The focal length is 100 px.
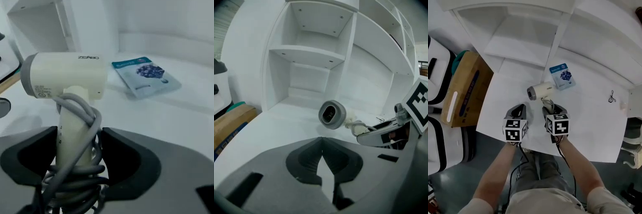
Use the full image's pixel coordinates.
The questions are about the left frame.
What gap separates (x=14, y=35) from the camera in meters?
0.172

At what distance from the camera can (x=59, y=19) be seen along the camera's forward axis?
288 millimetres

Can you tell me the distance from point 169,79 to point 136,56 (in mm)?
138

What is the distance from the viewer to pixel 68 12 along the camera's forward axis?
0.102 meters

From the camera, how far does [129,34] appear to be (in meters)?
0.279

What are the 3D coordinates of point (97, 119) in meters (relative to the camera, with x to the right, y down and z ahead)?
(-0.009, 0.012, 0.098)

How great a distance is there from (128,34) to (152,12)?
0.342 ft

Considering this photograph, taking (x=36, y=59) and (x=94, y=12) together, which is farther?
(x=94, y=12)

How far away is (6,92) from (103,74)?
1.280 ft

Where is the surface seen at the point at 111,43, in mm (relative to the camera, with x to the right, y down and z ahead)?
(21, -192, 265)

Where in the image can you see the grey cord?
[69, 178]

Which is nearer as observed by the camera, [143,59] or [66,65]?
[66,65]

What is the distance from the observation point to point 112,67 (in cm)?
26.7

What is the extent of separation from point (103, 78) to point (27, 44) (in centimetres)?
34.9

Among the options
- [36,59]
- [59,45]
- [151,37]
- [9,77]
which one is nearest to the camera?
[36,59]

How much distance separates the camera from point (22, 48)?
21.7cm

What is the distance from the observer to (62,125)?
0.292 ft

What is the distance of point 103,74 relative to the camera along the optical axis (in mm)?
111
